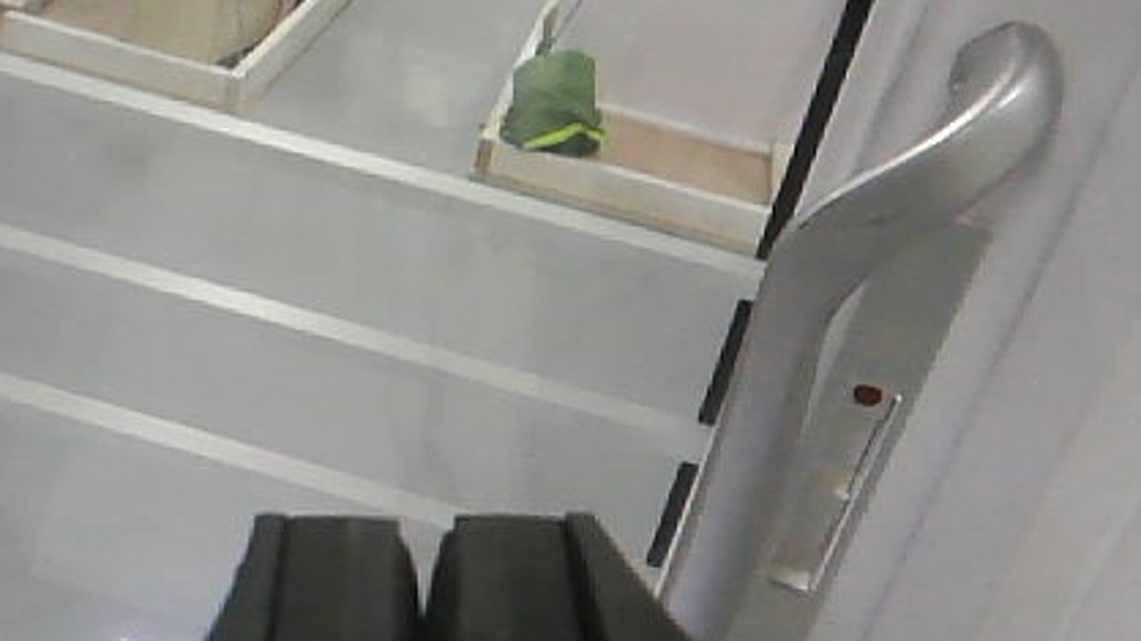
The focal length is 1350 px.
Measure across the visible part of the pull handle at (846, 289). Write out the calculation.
Actual size ≈ 19.6 cm
Edges: (663, 572), (1022, 21)
Size in the image = √((1022 - 663)² + (572 - 21)²) = 658 px
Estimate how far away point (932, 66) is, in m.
0.385
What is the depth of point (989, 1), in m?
0.376
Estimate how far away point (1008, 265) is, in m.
0.410
